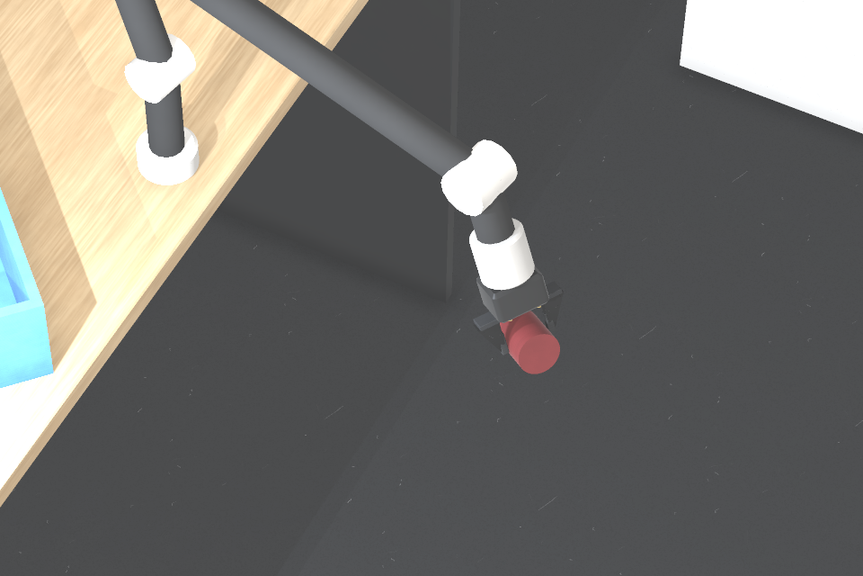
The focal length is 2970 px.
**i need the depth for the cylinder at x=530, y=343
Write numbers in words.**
ten feet

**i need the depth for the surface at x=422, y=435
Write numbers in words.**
fourteen feet

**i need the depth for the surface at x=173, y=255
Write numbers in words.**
eleven feet

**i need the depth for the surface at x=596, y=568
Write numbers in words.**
fourteen feet

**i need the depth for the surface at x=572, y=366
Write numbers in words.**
fourteen feet

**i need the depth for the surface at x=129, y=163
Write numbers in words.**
eleven feet

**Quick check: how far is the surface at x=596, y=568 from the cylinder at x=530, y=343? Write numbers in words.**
three feet

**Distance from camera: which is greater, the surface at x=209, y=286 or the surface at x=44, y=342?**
the surface at x=209, y=286

